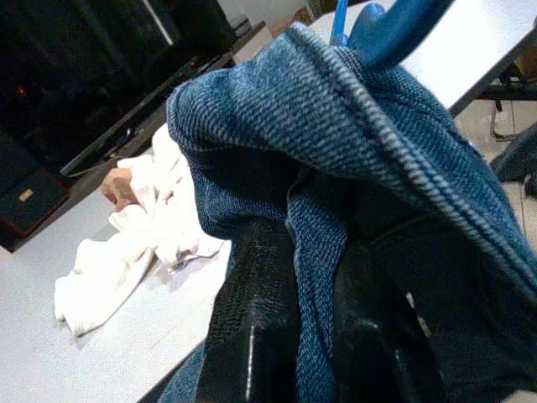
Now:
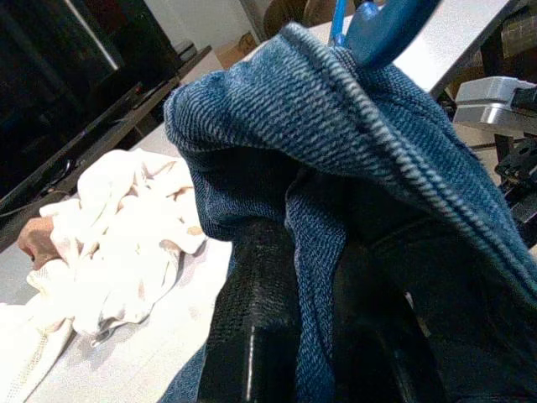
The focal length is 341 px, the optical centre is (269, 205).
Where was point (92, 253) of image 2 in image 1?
[167, 199]
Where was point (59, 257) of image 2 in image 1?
[137, 202]
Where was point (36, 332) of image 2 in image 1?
[121, 262]
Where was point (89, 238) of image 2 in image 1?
[164, 186]
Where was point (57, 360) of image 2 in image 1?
[139, 285]
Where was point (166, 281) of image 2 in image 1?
hidden
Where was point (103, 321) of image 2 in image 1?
[179, 253]
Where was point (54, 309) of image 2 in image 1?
[135, 244]
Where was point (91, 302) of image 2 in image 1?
[169, 237]
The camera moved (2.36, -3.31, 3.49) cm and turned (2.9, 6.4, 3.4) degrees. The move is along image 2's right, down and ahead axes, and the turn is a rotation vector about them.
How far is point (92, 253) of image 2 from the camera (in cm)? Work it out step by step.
Same point in image 1: (167, 199)
Lens distortion: small
Without the rotation = (167, 199) rotated by (-2.9, -6.4, -3.4) degrees = (124, 224)
Shift in x = 124 − 92 = 32 px
Pixels from centre = 124 − 269 = -145 px
Depth = (focal length × move right − pixels from centre × move ahead) ÷ shift = (341 × 2.36 − (-145) × 3.49) ÷ 32 = (804.76 − (-506.05)) ÷ 32 = 1310.81 ÷ 32 = 41.0 cm
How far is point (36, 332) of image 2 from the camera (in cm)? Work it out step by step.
Same point in image 1: (121, 262)
Lens distortion: small
Without the rotation = (121, 262) rotated by (-2.9, -6.4, -3.4) degrees = (76, 294)
Shift in x = 76 − 36 = 40 px
Pixels from centre = 76 − 269 = -193 px
Depth = (focal length × move right − pixels from centre × move ahead) ÷ shift = (341 × 2.36 − (-193) × 3.49) ÷ 40 = (804.76 − (-673.57)) ÷ 40 = 1478.33 ÷ 40 = 37.0 cm
